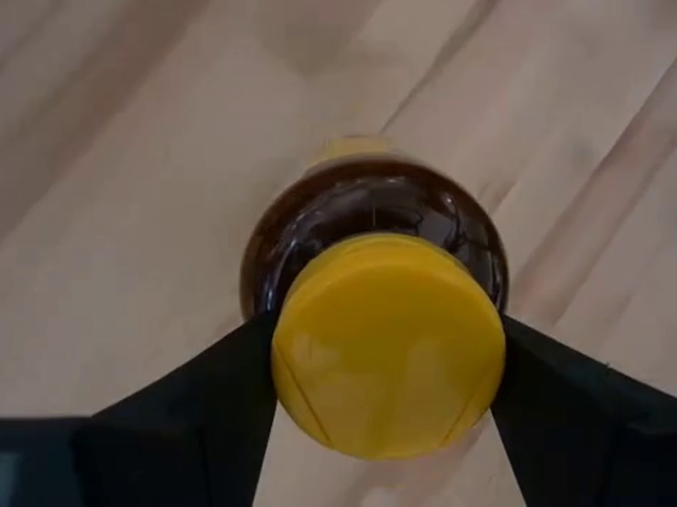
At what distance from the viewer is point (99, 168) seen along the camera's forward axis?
228mm

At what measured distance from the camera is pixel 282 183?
0.256 metres

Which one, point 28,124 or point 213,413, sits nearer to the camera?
point 213,413

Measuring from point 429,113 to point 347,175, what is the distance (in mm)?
184

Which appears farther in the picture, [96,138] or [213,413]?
[96,138]

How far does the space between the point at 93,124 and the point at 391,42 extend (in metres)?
0.168

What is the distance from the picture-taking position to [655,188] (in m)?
0.336

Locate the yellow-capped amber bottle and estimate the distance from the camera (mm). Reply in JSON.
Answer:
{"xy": [387, 338], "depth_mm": 85}

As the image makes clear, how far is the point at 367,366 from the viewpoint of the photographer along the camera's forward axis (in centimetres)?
8.7

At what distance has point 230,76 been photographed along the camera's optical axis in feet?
0.797

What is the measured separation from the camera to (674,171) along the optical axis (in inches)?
13.42

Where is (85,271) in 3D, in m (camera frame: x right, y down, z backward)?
(-0.127, 0.009, -0.230)

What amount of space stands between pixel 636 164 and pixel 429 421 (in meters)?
0.326

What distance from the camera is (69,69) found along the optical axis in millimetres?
221

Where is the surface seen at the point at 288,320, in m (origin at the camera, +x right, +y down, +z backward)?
(-0.009, 0.013, -0.086)

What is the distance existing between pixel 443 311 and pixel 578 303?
0.940ft

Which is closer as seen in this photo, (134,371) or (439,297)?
(439,297)

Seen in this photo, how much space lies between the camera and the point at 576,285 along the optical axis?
32.2 cm
